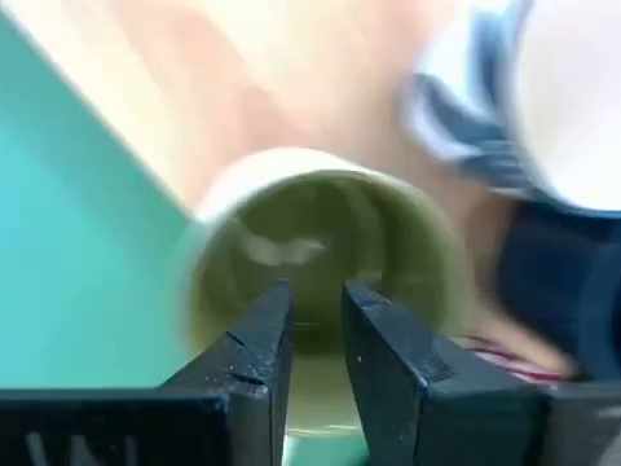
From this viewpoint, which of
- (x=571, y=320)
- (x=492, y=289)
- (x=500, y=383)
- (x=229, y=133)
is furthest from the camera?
(x=492, y=289)

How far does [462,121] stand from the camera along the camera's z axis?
0.448 feet

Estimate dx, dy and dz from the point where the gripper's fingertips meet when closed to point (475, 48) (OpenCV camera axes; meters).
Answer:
(0.044, -0.074, 0.018)

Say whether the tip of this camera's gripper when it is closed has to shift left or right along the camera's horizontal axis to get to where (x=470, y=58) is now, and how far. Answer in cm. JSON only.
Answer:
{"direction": "right", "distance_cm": 4.3}

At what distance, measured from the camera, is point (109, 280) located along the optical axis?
26.1cm

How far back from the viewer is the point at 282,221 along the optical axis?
216 mm

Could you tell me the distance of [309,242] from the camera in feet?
0.72

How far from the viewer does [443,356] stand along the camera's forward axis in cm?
6.8

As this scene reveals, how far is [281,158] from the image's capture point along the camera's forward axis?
0.21m

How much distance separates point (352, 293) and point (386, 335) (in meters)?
0.02

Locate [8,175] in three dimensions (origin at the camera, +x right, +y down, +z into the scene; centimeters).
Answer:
(-18.2, -3.5, 24.0)

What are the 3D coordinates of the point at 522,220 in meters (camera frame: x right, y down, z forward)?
(0.110, -0.006, 0.222)

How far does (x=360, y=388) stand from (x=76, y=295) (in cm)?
23.2

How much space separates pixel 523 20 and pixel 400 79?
108 mm

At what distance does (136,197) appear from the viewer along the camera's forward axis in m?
0.25

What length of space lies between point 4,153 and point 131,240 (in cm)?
8.8

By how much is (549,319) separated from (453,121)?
0.368ft

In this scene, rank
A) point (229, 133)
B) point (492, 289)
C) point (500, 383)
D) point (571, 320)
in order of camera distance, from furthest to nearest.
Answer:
point (492, 289)
point (229, 133)
point (571, 320)
point (500, 383)

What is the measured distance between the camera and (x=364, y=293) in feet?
0.32

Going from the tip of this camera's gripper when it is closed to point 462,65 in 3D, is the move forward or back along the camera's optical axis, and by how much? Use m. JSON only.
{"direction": "forward", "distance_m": 0.024}

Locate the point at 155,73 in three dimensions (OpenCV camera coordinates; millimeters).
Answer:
(-76, -78, 200)

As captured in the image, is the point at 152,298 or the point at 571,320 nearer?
the point at 571,320

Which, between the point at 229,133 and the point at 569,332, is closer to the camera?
the point at 569,332

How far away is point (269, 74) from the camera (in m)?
0.21

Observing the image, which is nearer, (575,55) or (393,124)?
(575,55)

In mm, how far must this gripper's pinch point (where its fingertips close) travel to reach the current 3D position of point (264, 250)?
111
